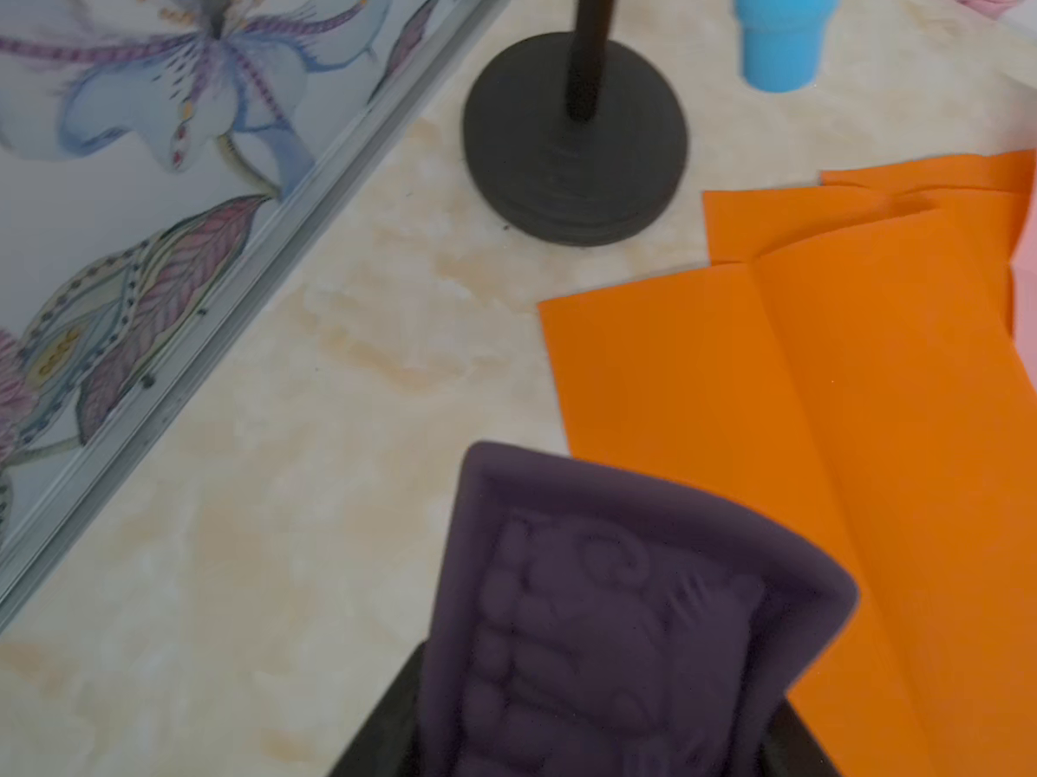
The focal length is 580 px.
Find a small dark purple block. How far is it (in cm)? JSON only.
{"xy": [636, 613], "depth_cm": 7.2}
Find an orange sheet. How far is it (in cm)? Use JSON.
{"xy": [1030, 703], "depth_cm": 22.0}
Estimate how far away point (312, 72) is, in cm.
29.4
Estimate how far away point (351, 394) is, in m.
0.236
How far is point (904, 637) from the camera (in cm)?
22.5
